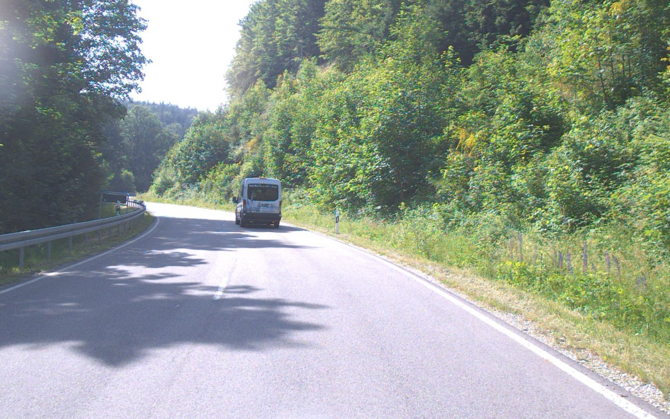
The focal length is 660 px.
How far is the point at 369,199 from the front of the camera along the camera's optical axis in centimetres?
3758

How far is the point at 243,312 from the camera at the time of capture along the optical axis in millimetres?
9027

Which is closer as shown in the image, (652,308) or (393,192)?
(652,308)

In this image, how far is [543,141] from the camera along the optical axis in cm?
2365

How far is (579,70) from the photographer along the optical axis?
2210cm

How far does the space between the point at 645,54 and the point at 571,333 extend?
1398 centimetres

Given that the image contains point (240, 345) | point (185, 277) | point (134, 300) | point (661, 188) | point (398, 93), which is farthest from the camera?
point (398, 93)

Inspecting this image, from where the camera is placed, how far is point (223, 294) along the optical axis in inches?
422

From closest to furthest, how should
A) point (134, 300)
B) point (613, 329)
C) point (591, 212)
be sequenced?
1. point (613, 329)
2. point (134, 300)
3. point (591, 212)

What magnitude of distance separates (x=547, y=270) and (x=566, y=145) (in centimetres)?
604

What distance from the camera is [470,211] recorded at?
75.6 ft

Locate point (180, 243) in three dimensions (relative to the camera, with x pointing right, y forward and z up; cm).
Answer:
(-527, 2269, -110)

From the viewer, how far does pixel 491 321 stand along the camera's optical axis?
8592 mm

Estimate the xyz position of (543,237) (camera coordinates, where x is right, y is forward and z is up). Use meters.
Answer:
(5.31, 17.00, -0.67)

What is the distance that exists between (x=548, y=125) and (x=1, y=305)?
53.6 feet

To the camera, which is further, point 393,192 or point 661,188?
point 393,192

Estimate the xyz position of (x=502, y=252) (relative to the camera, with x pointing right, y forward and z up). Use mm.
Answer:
(4028, 16137, -996)

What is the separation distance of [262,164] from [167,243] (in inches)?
2144

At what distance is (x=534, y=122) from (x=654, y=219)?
1080 centimetres

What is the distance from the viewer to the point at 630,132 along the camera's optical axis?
62.5 feet

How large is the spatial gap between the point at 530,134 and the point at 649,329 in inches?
610

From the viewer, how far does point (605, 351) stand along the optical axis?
22.3 ft

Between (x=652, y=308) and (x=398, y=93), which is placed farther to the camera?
(x=398, y=93)
